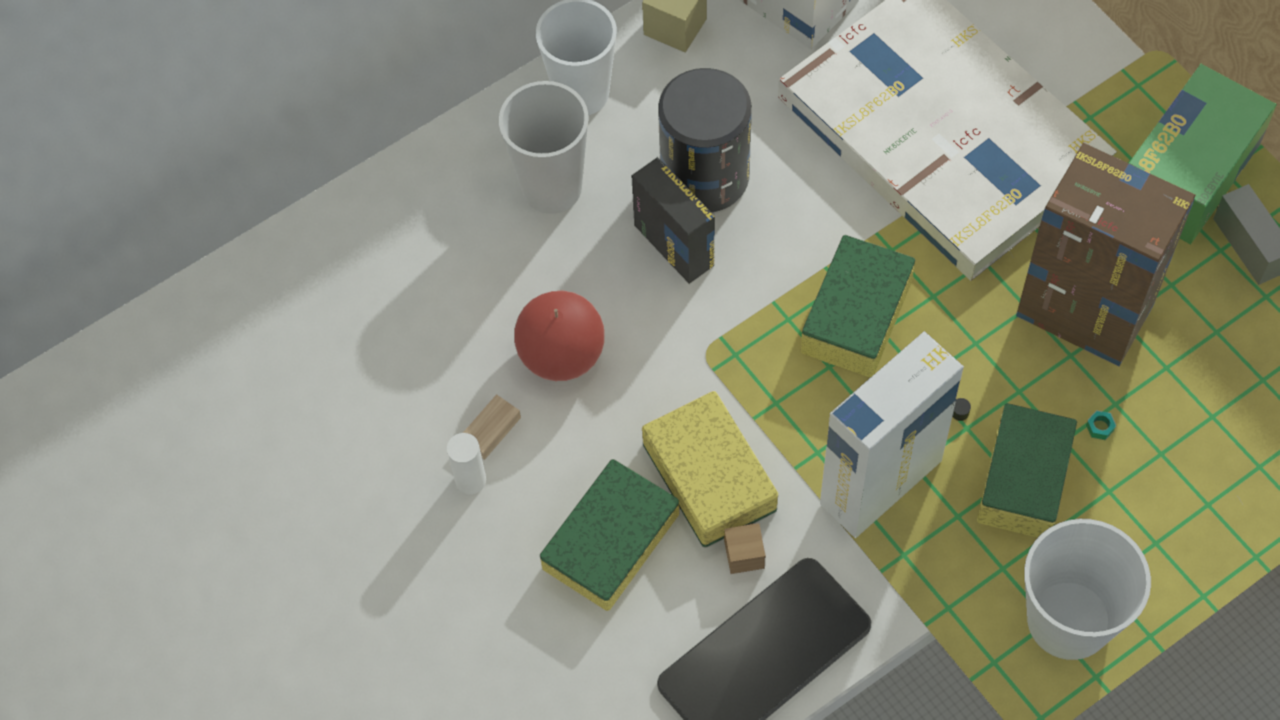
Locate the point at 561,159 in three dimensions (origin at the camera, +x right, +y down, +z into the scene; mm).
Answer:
(-62, -158, 1732)

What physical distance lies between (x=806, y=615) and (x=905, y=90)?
46.3 centimetres

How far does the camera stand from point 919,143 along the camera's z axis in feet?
5.928

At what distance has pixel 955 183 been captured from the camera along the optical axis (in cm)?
178.9

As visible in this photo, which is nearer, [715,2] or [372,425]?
[372,425]

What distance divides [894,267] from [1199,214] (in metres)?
0.246

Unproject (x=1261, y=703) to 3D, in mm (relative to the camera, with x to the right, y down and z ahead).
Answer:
(717, 396, 2540)

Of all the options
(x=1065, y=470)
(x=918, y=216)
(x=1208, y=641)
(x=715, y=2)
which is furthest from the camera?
(x=1208, y=641)

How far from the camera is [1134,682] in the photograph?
2.556 metres

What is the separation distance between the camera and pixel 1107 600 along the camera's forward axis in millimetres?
1642

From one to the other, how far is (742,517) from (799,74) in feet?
1.317

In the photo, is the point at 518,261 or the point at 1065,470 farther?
the point at 518,261

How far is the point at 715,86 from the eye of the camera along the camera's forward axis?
1.740m

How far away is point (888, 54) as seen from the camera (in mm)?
1847

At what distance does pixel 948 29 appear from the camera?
1.856m

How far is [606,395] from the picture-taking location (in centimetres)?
174.4

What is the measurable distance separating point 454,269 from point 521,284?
0.187ft
